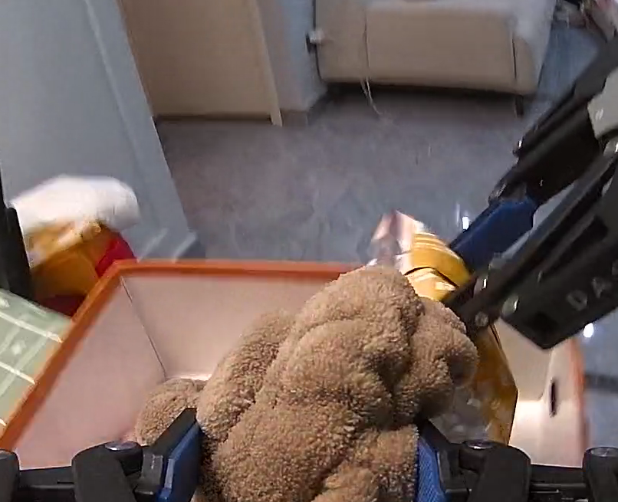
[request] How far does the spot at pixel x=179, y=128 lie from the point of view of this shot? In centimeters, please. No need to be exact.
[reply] approximately 282cm
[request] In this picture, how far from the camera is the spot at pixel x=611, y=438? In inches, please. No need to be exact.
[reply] approximately 41in
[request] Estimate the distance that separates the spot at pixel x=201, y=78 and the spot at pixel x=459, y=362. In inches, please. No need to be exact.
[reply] approximately 108in
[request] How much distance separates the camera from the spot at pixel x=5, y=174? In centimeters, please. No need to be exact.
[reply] approximately 115cm
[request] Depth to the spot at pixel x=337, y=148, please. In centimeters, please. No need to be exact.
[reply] approximately 232cm
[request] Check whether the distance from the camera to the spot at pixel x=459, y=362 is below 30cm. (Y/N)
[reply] Y
